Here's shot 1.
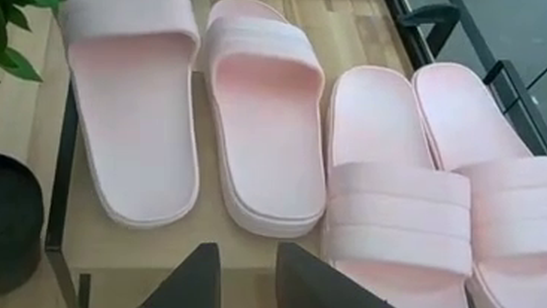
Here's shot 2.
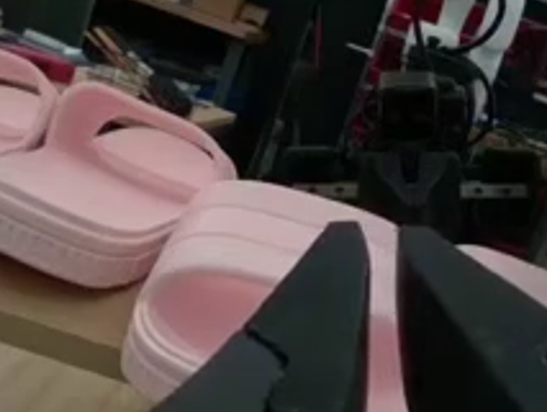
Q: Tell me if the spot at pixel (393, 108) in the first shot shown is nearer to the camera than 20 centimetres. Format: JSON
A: {"estimate": false}
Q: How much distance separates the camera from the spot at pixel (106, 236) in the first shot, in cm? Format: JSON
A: {"estimate_cm": 32.5}
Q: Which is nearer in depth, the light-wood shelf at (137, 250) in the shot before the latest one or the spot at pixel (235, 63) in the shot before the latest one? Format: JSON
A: {"estimate": "light-wood shelf at (137, 250) in the shot before the latest one"}
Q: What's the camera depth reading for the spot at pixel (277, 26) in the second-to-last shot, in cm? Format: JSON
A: {"estimate_cm": 43.2}
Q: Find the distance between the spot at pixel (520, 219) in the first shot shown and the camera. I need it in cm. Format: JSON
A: {"estimate_cm": 36.6}
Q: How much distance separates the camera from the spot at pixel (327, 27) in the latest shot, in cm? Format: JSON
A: {"estimate_cm": 468.8}
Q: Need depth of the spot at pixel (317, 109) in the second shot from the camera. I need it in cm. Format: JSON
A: {"estimate_cm": 465.9}
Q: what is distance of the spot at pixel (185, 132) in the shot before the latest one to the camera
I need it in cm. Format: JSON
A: {"estimate_cm": 35.7}
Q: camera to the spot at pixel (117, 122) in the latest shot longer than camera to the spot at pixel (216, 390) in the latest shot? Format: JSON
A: {"estimate": true}
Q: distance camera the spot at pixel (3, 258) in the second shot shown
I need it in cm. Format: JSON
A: {"estimate_cm": 34.0}
